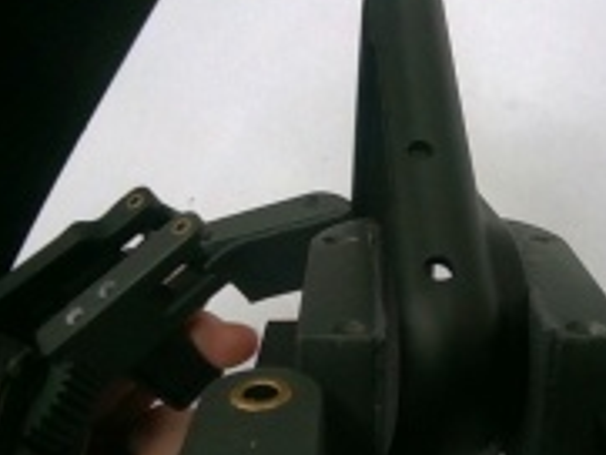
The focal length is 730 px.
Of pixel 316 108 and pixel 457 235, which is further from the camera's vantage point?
pixel 316 108

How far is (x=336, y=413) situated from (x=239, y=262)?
4.04 inches

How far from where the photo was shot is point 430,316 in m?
0.081

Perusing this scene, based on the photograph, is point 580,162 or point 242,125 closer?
point 580,162

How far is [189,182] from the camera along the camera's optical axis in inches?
15.21

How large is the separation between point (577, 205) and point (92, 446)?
16.0 cm

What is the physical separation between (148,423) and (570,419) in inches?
6.01

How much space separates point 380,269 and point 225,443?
3.4 centimetres

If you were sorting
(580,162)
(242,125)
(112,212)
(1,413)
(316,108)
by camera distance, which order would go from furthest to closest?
(242,125) → (316,108) → (580,162) → (112,212) → (1,413)

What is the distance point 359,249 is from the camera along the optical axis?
9.8cm

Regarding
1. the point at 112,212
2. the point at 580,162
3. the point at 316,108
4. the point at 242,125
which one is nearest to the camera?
the point at 112,212

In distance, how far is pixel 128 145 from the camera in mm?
447

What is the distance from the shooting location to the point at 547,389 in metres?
0.074

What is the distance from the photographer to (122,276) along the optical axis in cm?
18.1

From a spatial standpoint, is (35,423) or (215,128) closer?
(35,423)

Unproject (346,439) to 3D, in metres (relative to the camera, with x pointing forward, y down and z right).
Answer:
(0.077, 0.023, 0.005)

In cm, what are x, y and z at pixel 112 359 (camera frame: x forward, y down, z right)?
(18.1, 3.3, -4.6)

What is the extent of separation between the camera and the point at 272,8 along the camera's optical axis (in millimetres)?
388

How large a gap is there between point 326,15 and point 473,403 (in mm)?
297

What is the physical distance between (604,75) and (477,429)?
0.182 meters

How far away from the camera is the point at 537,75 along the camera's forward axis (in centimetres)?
25.0

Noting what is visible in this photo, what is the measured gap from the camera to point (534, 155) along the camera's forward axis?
23.9cm

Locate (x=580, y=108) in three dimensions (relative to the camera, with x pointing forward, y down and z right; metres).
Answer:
(0.232, -0.039, 0.090)
